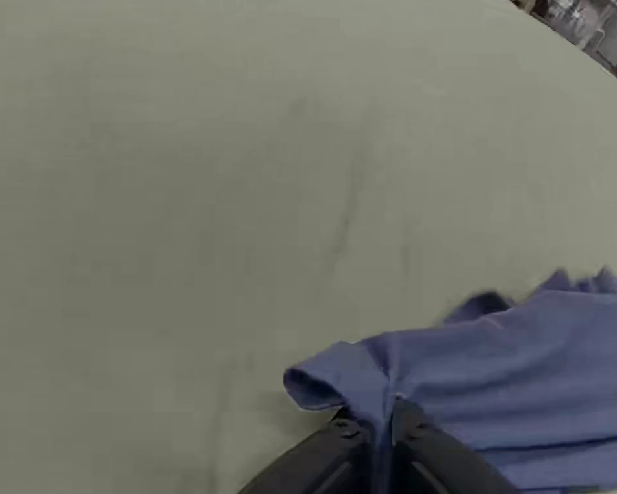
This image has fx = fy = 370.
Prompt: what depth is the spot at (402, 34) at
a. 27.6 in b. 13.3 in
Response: b

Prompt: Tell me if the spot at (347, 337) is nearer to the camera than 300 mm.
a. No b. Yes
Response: b

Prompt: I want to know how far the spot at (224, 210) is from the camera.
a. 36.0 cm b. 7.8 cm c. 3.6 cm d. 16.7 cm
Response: d

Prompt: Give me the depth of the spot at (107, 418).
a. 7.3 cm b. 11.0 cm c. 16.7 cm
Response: b

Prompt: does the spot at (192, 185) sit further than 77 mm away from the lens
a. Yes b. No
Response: a

